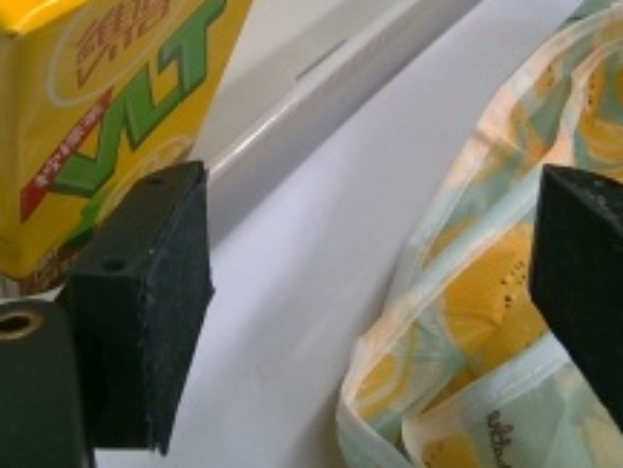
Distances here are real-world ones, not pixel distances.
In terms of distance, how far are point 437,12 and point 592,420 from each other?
0.630ft

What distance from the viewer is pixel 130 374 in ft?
0.239

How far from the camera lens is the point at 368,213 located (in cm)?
21.7

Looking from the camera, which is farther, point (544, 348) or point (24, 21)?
point (544, 348)

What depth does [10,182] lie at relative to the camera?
4.21 inches

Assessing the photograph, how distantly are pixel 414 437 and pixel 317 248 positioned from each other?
75mm

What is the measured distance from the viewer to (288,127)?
213 mm

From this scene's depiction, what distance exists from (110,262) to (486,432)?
0.320ft

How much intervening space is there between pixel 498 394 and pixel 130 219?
0.092 metres

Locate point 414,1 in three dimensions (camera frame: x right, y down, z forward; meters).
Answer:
(0.036, -0.081, 0.214)

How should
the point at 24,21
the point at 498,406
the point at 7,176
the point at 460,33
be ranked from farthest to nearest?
the point at 460,33 > the point at 498,406 > the point at 7,176 > the point at 24,21

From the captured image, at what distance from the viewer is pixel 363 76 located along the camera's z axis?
0.242 metres

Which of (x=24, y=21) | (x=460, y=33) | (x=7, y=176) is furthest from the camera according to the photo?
(x=460, y=33)

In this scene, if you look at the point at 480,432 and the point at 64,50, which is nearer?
the point at 64,50

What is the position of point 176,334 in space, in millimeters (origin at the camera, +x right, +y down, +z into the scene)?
(-18, 14, 85)

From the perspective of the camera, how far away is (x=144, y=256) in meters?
0.074

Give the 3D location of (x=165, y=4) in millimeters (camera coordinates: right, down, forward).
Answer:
(-25, -39, 103)

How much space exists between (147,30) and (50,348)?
6.2 centimetres

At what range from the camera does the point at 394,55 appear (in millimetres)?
253

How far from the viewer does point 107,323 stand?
0.234 ft

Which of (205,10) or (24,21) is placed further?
(205,10)

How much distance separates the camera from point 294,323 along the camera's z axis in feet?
0.624

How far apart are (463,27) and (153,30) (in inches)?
8.11
